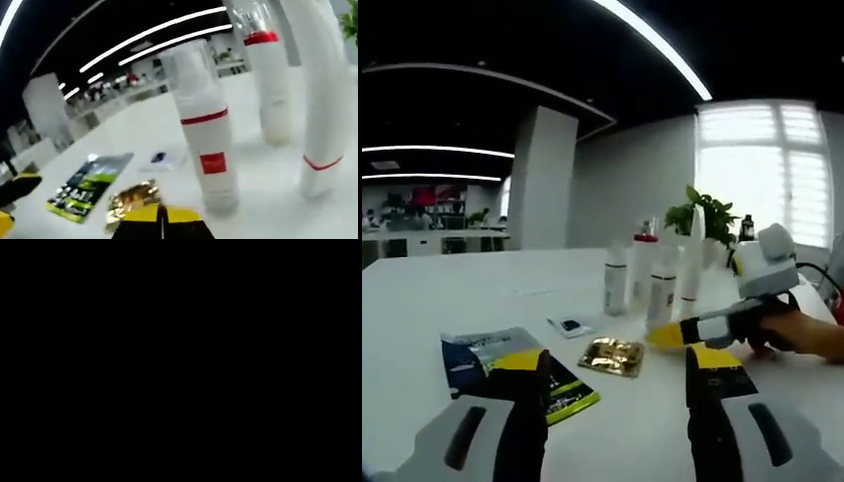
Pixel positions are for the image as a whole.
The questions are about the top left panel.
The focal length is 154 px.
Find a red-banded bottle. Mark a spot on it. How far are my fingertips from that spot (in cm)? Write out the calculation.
Where the fingertips would meet: pixel (176, 201), depth ≈ 12.8 cm
Red-banded bottle: pixel (204, 136), depth ≈ 8.3 cm
Ahead = object depth - fingertip depth = 8.3 - 12.8 = -4.5 cm
Right of the fingertips ≈ 1.1 cm
Down from the fingertips ≈ -5.7 cm
Straight-line distance = √(ahead² + right² + down²) = √((-4.5)² + 1.1² + (-5.7)²) = 7.3 cm
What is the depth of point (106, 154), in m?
0.32
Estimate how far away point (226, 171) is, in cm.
9.0
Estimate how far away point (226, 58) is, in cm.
385.0
